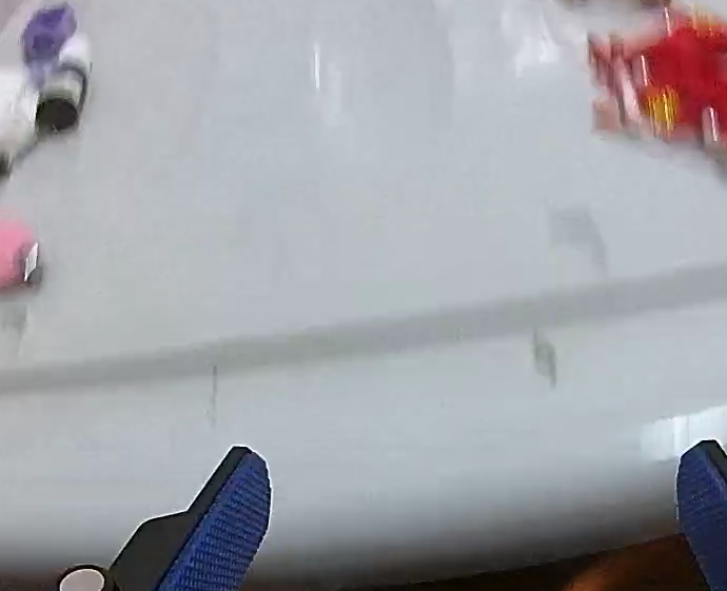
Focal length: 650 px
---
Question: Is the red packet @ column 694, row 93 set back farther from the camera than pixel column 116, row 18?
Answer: No.

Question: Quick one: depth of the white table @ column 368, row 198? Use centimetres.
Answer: Roughly 24.9cm.

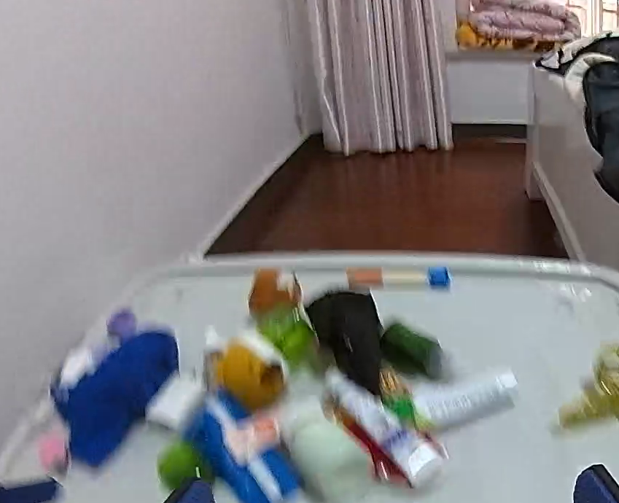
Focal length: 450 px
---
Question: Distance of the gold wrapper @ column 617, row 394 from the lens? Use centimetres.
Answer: Roughly 26.7cm.

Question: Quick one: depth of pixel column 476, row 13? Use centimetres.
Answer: Roughly 173.2cm.

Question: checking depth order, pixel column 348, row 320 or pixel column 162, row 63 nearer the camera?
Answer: Pixel column 348, row 320.

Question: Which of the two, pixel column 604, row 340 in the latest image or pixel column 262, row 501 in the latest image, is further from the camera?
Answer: Pixel column 604, row 340 in the latest image.

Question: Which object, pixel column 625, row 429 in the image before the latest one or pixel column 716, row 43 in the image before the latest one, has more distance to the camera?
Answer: Pixel column 716, row 43 in the image before the latest one.

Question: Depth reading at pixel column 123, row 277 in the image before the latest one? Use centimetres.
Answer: Roughly 24.7cm.

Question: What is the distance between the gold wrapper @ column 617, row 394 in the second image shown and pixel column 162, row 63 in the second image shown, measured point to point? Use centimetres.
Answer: Roughly 118.0cm.

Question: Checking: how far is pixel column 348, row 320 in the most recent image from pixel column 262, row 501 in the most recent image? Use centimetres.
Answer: Roughly 15.6cm.

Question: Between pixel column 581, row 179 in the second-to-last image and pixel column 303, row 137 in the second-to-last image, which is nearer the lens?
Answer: Pixel column 581, row 179 in the second-to-last image.

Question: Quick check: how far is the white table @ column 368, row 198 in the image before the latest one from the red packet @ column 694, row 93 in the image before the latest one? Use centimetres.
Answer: Roughly 14.4cm.

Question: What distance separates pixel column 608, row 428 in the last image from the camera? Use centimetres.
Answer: Roughly 26.5cm.

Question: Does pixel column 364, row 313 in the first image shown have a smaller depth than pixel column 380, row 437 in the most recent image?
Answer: Yes.

